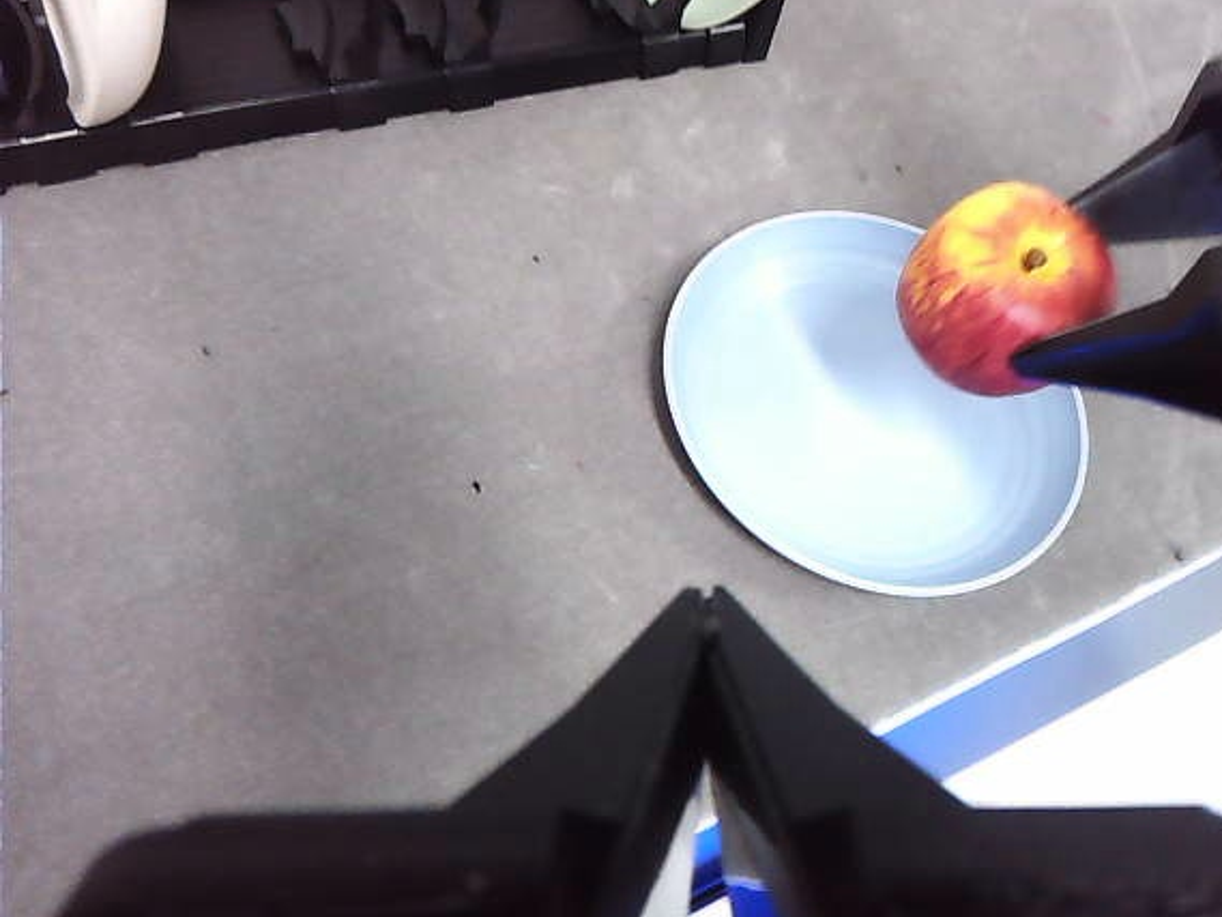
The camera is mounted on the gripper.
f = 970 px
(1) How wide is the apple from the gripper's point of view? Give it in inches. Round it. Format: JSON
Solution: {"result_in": 3}
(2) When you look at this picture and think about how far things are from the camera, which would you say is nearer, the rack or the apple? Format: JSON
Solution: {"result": "apple"}
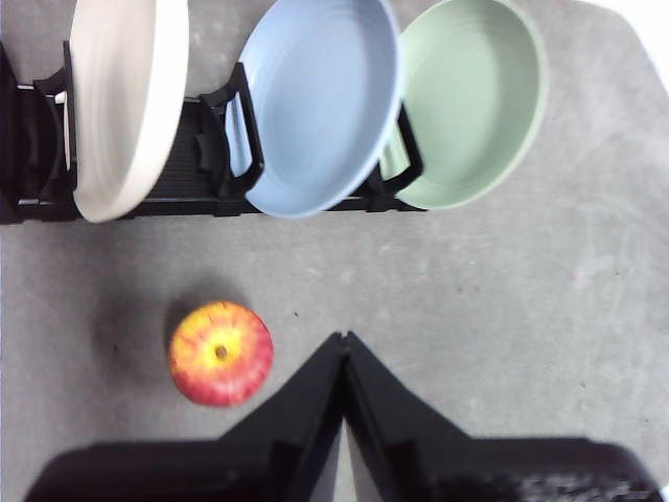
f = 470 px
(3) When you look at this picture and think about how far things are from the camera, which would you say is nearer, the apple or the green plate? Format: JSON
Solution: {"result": "apple"}
